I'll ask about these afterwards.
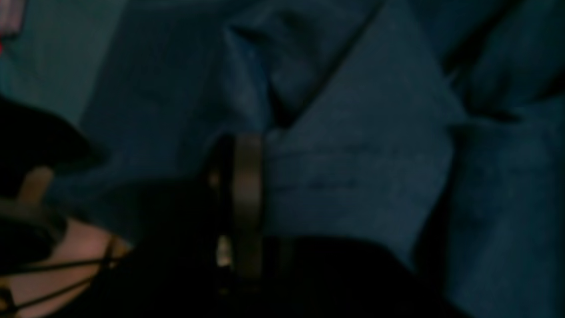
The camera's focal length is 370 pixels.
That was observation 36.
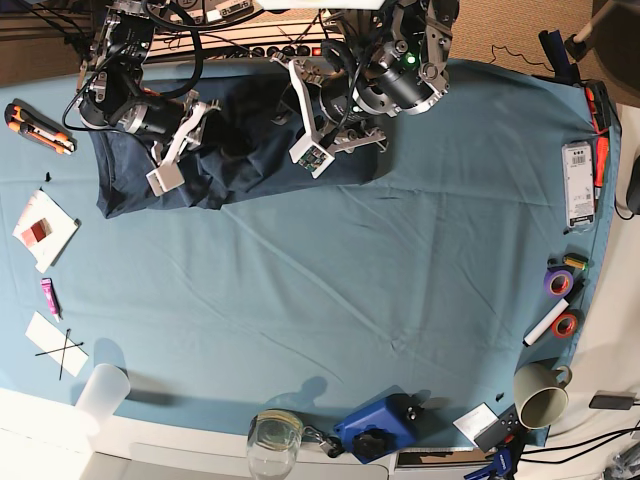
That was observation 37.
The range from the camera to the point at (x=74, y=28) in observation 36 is 12.6 in.
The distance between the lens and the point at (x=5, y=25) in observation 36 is 16.4 in.
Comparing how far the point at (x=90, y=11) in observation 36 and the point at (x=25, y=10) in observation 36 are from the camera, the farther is the point at (x=25, y=10) in observation 36.
